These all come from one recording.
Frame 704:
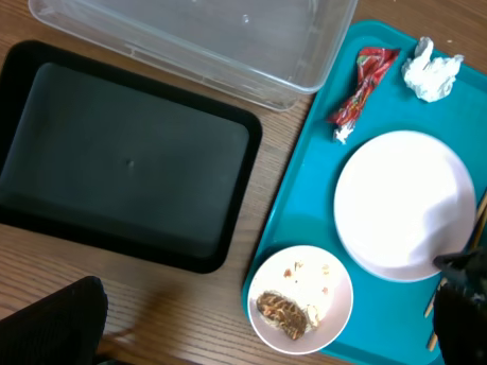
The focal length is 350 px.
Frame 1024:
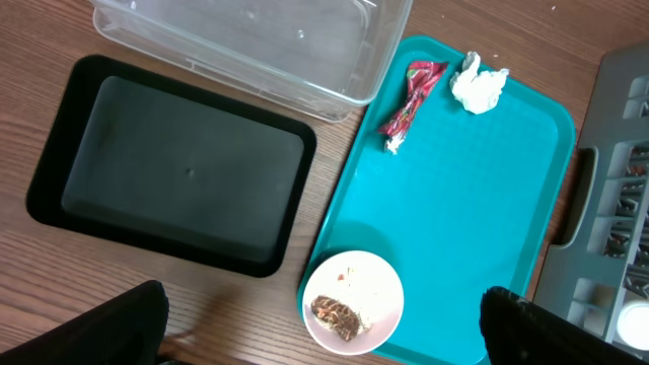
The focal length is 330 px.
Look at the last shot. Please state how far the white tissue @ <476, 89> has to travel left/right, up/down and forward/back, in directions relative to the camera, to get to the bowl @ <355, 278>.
16.1 cm left / 24.1 cm down / 1.7 cm back
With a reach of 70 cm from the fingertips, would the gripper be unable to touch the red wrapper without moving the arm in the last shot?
nope
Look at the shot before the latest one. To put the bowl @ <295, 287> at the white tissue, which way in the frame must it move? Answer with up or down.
up
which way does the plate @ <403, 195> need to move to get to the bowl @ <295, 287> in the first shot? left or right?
left
